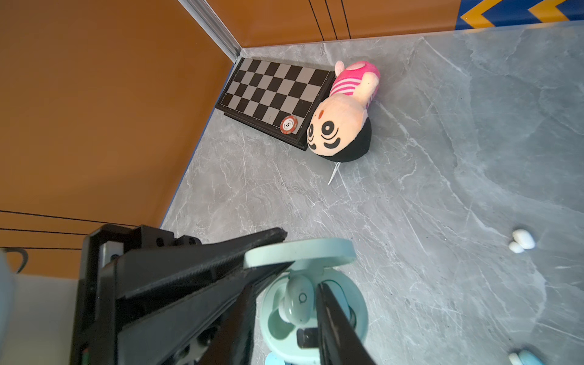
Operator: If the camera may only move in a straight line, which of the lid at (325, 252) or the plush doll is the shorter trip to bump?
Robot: the lid
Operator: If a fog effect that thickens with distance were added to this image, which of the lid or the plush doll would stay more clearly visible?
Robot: the lid
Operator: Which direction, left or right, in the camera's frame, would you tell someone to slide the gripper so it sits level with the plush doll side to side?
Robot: right
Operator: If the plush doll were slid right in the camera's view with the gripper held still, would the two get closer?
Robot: no
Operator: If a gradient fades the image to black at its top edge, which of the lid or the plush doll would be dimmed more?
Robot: the plush doll
